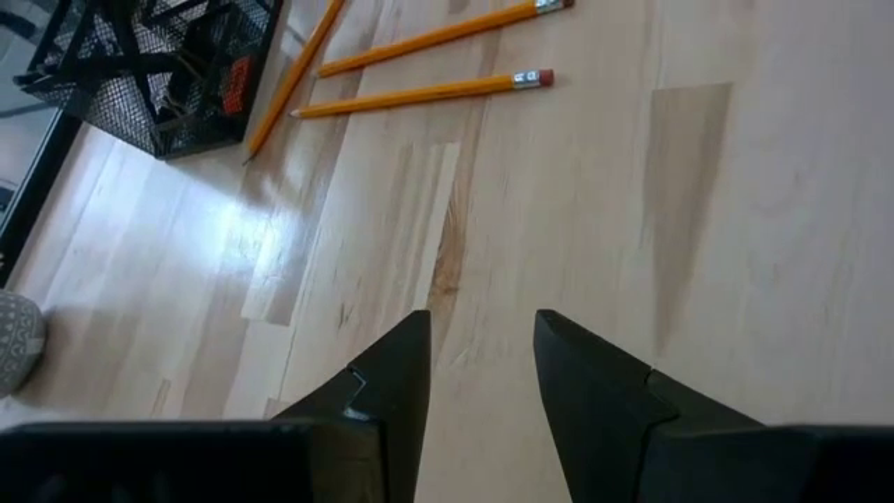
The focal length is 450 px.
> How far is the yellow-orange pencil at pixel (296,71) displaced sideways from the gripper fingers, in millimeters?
125 mm left
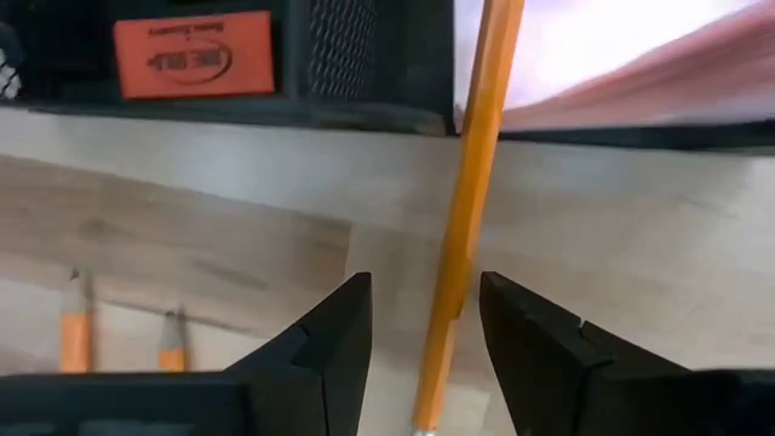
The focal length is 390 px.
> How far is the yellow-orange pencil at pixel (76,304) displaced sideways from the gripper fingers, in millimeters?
120 mm left
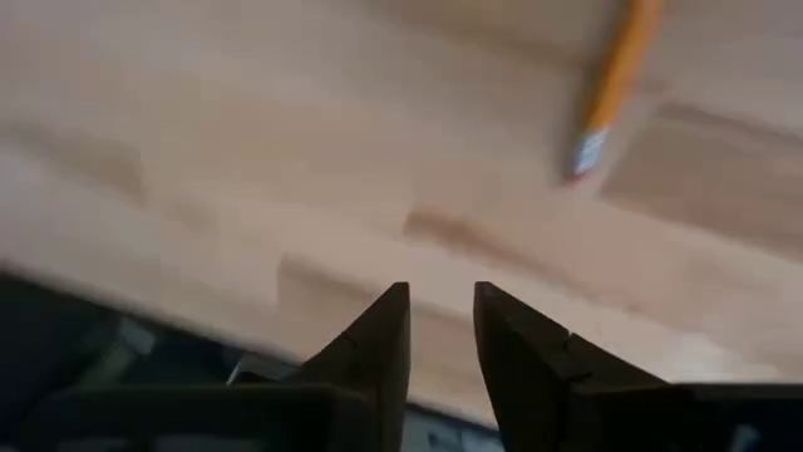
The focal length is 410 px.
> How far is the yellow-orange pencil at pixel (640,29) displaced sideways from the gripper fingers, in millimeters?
53 mm right
